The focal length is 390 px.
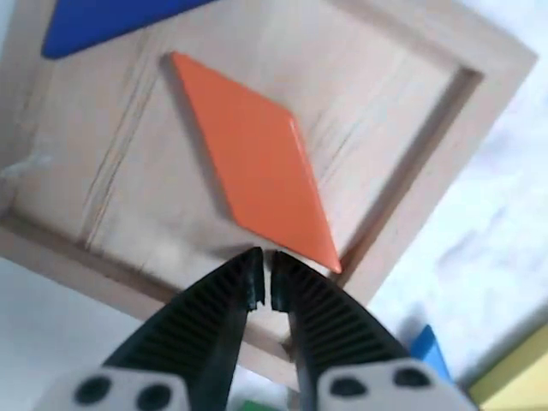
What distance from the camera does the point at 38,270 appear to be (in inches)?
5.20

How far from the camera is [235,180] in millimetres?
122

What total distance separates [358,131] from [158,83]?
0.203 feet

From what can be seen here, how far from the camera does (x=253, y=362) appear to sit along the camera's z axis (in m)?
0.140

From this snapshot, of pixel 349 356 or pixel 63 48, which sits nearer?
pixel 349 356

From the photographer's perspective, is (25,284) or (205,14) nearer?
(205,14)

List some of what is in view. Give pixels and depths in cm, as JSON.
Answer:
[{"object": "orange parallelogram", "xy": [257, 163], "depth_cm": 12.0}, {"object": "square wooden tray", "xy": [480, 81], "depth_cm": 11.4}]

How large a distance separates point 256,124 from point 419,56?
0.051m

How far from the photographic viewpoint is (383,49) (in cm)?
11.1

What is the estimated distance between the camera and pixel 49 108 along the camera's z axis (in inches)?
4.71

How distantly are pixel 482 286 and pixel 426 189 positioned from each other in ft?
0.139

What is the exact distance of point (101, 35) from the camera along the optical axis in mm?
110

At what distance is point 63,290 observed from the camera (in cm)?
14.0

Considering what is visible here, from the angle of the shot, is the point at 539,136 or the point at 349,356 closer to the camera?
the point at 349,356

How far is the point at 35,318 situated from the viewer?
14.4cm

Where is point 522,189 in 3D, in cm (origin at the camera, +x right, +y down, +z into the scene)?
(8.1, -0.3, 12.5)

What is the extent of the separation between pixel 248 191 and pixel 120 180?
0.042 meters

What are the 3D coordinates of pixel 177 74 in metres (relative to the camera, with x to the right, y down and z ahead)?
(-0.027, -0.037, 0.115)
